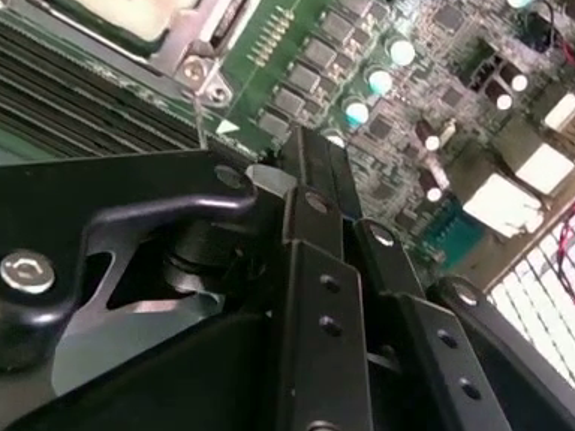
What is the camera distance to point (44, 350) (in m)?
0.072

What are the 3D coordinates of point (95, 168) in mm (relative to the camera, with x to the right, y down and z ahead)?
(-31, -8, 95)

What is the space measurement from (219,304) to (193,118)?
123 millimetres

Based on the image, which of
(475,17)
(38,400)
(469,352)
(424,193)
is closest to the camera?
(38,400)

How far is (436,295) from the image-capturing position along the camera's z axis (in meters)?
0.116

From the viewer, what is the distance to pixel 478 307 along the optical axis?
116mm

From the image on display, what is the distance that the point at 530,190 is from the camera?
0.687 ft

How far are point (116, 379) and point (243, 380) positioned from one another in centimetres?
1.6

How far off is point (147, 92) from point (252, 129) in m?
0.041

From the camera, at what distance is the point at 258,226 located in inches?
4.41

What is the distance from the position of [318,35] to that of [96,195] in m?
0.134

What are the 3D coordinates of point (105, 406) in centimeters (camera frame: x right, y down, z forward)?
(-2.0, 2.1, 6.4)

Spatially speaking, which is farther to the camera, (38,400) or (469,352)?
(469,352)

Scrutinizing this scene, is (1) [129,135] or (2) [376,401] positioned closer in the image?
(2) [376,401]

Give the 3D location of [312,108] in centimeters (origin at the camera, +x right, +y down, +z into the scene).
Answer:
(0.9, -3.9, 21.8)

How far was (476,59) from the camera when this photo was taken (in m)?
0.210

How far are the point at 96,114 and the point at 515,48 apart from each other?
0.152m

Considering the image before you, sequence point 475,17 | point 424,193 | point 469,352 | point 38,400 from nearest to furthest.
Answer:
point 38,400
point 469,352
point 475,17
point 424,193

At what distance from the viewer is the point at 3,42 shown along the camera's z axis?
0.660ft

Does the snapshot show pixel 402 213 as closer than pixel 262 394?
No

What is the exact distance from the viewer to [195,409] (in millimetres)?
69

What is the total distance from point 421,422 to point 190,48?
15.7cm

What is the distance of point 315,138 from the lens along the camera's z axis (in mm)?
153
